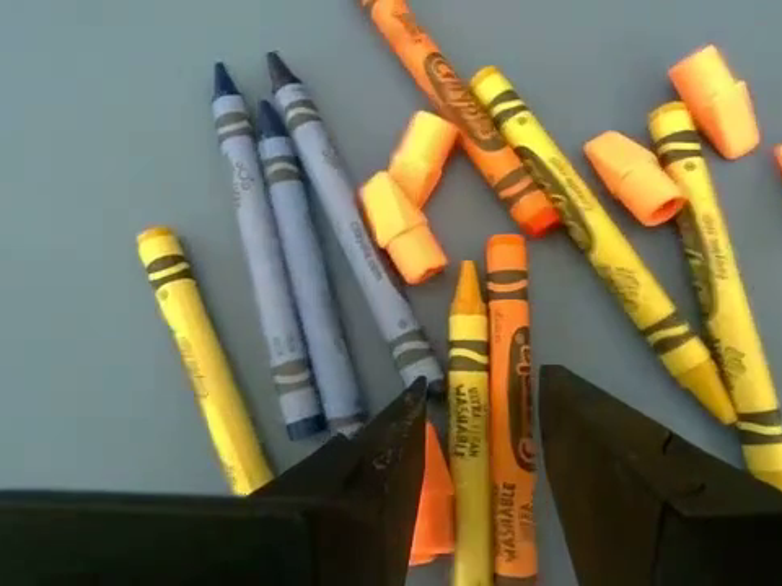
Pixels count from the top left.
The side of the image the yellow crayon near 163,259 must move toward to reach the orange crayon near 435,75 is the right.
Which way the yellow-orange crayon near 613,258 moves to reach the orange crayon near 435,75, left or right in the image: left.
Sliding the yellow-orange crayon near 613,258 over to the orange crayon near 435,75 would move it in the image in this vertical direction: up.
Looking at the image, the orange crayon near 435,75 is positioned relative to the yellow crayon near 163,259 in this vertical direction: up.
